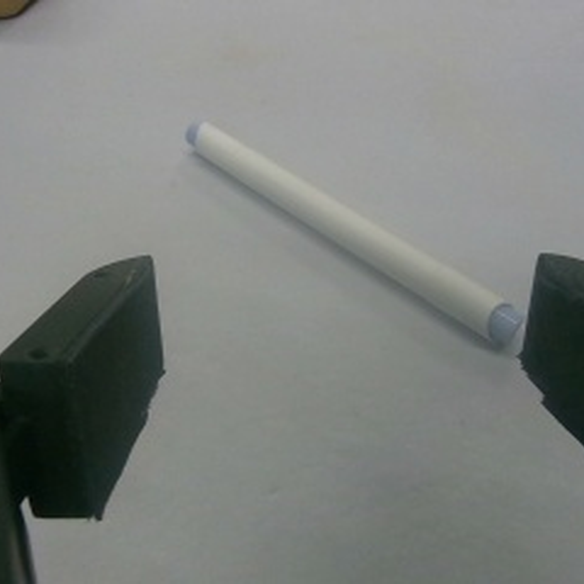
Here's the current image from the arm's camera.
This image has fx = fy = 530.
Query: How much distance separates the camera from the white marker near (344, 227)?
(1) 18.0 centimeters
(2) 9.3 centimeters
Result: (1) 18.0 centimeters
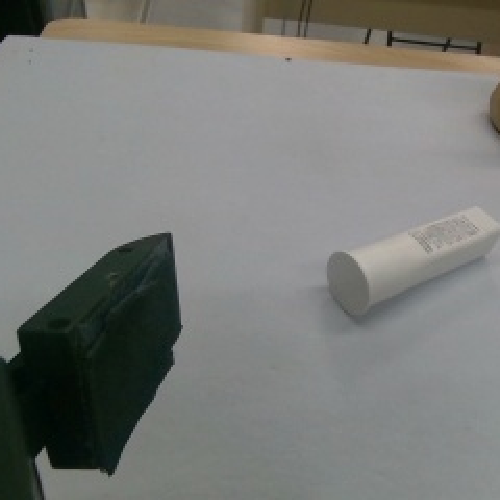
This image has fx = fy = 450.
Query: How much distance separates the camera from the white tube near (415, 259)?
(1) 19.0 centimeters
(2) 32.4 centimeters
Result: (1) 19.0 centimeters
